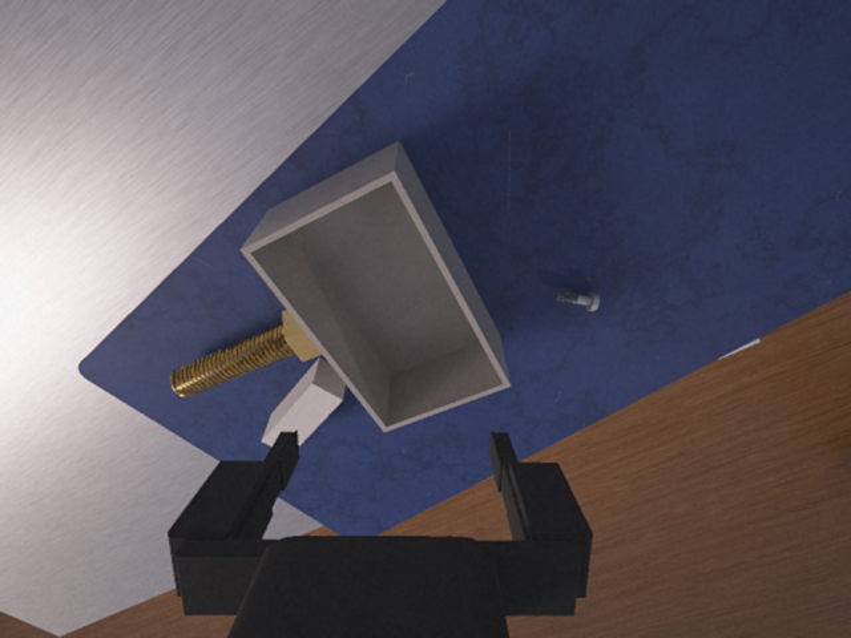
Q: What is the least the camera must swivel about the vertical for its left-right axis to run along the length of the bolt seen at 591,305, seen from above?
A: 12°
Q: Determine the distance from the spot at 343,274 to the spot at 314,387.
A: 2.9 inches
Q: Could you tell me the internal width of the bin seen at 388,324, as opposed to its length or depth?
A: 2.9 inches
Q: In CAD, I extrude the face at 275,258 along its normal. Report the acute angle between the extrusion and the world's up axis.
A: 90°
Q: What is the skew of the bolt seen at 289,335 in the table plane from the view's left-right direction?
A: 25°
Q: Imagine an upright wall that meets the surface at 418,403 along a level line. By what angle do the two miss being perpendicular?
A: 90°
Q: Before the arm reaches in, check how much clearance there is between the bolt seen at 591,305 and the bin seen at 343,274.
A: 1.6 inches
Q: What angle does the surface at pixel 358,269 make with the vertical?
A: 90°
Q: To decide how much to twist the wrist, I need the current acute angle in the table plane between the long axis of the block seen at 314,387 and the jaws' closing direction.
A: 52°
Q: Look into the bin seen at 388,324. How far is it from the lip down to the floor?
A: 1.8 inches
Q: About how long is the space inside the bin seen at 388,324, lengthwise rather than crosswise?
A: 5.0 inches
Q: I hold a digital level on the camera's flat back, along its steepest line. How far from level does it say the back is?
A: 34°
